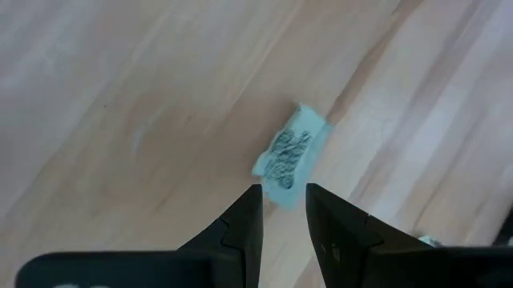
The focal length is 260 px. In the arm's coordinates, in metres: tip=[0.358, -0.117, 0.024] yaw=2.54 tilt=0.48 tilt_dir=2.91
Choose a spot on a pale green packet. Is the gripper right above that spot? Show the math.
Pale green packet: pixel (290, 152)
Spot straight below the gripper: (266, 182)
Gap right in the image ≈ 0.015 m
Gap up in the image ≈ 0.012 m
Image right, in the arm's axes = (cos(yaw), sin(yaw)) = (cos(2.54), sin(2.54)) = (-0.824, 0.566)
Image up, in the arm's axes = (-sin(yaw), cos(yaw)) = (-0.566, -0.824)
Move = gap right × image right + gap up × image up = 0.015 × (-0.824, 0.566) + 0.012 × (-0.566, -0.824) = (-0.019, -0.001) m
Target = tip + move = (0.358, -0.117) + (-0.019, -0.001) = (0.339, -0.118) m
Distance to move = √((-0.019)² + (-0.001)²) = 0.019 m
Lined up (within 0.02 m)? 0.019 < 0.02, so yes
